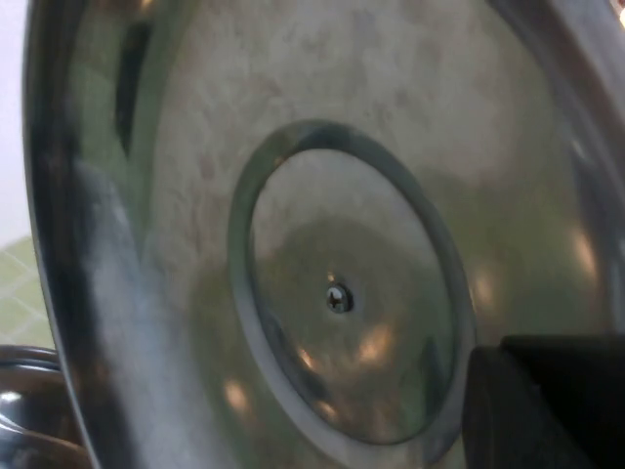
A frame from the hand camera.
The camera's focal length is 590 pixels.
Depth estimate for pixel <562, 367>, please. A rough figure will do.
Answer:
10 cm
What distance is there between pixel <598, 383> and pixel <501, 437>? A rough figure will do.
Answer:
2 cm
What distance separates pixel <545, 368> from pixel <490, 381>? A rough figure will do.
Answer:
1 cm
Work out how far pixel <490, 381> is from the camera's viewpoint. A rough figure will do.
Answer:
10 cm
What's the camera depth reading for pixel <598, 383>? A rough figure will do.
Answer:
9 cm
